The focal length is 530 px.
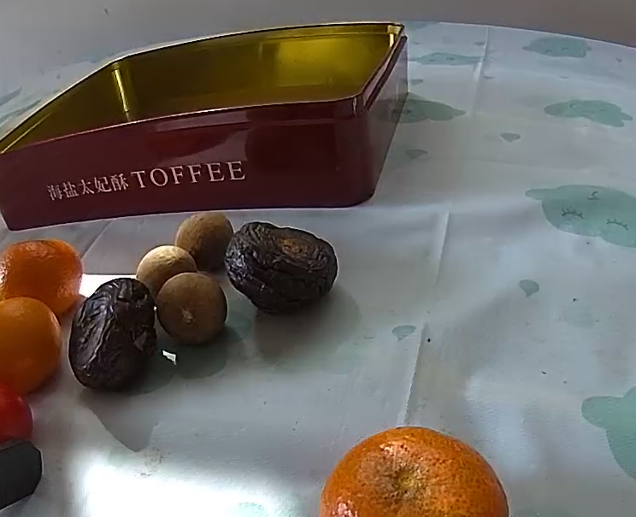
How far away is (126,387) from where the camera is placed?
171mm

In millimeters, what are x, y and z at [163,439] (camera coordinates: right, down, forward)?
(-49, 53, 151)

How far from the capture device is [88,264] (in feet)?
0.781

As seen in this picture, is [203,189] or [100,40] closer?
[203,189]

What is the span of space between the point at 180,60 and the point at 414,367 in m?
0.338

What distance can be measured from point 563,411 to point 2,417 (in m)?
0.177

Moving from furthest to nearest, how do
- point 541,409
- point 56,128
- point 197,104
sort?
point 197,104 → point 56,128 → point 541,409

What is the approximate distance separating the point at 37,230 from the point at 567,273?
28.1cm

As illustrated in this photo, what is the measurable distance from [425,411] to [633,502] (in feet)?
0.214

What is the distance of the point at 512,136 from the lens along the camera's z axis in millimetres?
289

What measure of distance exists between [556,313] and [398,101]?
0.183m

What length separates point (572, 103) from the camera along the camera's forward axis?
334mm

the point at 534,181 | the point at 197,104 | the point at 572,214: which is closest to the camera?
the point at 572,214

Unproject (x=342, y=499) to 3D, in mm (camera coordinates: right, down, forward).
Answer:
(4, 49, 99)

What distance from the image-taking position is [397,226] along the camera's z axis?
0.222 m

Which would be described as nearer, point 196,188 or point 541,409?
point 541,409

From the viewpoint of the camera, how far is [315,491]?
129 mm

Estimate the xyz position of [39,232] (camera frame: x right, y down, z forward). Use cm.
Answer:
(-16.4, -2.5, 28.1)

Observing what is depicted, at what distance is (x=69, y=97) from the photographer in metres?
0.358

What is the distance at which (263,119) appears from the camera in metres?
0.220

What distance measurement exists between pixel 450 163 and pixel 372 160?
4.8 cm

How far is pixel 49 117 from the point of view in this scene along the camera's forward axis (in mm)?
339

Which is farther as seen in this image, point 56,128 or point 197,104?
point 197,104
